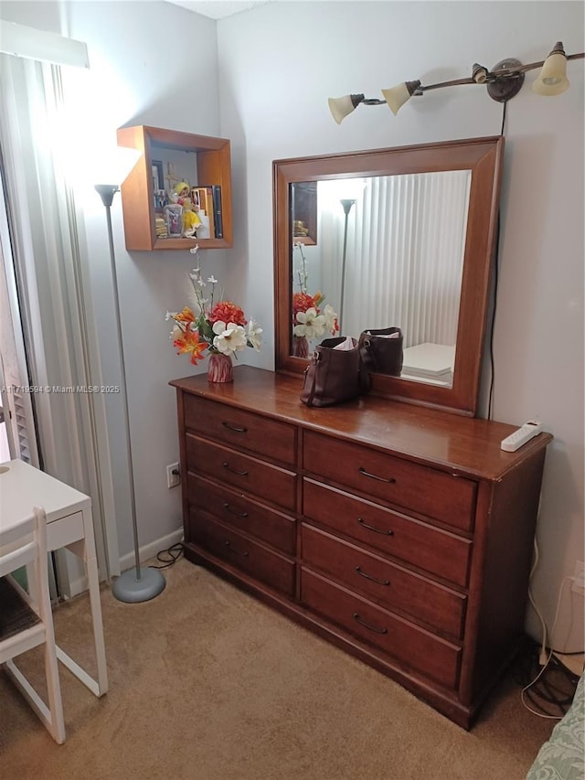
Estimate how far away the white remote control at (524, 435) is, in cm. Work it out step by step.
Edges: (502, 450), (540, 423)
True size parallel to the image plane ≈ 15.1 cm
Size in the image = √((540 - 502)² + (450 - 423)²) = 47 px
Focal length ≈ 560 px
Distance from the camera = focal length × true size / size in the image = 560 × 15.1 / 47 = 179.9 cm
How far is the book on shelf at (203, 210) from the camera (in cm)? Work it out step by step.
Edges: (201, 186), (206, 239)
True size parallel to the image plane ≈ 23.8 cm
Size in the image = √((206 - 201)² + (239 - 186)²) = 53 px
Distance from the camera = focal length × true size / size in the image = 560 × 23.8 / 53 = 251.5 cm
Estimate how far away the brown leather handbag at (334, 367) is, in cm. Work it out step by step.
Edges: (332, 337), (331, 406)
True size parallel to the image plane ≈ 26.3 cm
Size in the image = √((332 - 331)² + (406 - 337)²) = 69 px
Distance from the camera = focal length × true size / size in the image = 560 × 26.3 / 69 = 213.4 cm
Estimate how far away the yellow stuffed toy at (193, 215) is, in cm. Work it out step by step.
Edges: (189, 197), (190, 238)
True size parallel to the image plane ≈ 17.8 cm
Size in the image = √((190 - 189)² + (238 - 197)²) = 41 px
Distance from the camera = focal length × true size / size in the image = 560 × 17.8 / 41 = 243.1 cm
